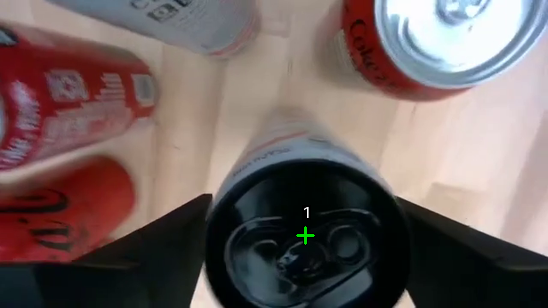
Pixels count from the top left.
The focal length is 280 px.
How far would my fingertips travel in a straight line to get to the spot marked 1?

Approximately 3.5 cm.

